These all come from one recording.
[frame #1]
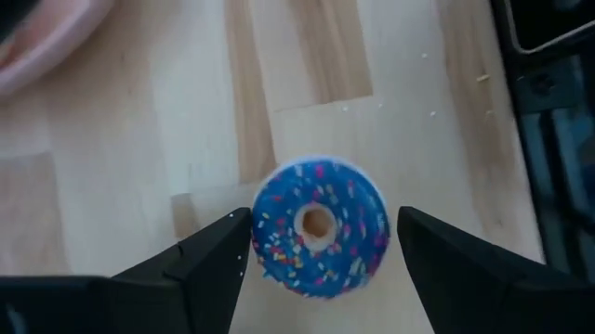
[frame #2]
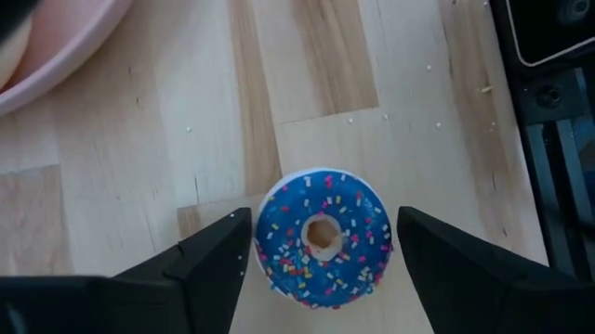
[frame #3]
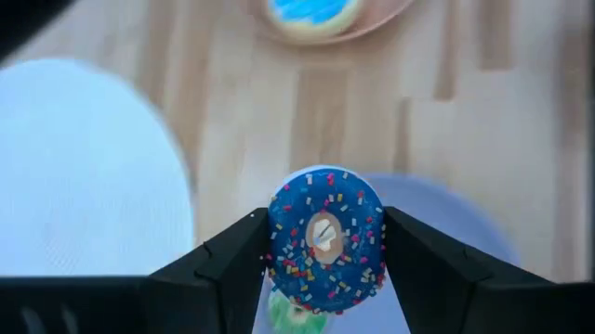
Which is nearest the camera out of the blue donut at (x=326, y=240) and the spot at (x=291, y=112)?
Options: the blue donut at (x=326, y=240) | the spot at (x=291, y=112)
the blue donut at (x=326, y=240)
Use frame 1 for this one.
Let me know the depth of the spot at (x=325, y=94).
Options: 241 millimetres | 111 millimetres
111 millimetres
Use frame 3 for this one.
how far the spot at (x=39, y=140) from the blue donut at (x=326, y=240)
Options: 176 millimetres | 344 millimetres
344 millimetres
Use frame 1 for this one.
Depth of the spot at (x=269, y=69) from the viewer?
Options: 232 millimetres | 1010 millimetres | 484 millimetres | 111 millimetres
111 millimetres
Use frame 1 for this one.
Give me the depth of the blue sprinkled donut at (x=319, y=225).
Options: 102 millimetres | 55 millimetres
102 millimetres
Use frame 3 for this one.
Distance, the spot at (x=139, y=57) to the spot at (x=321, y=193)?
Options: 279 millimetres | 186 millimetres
279 millimetres
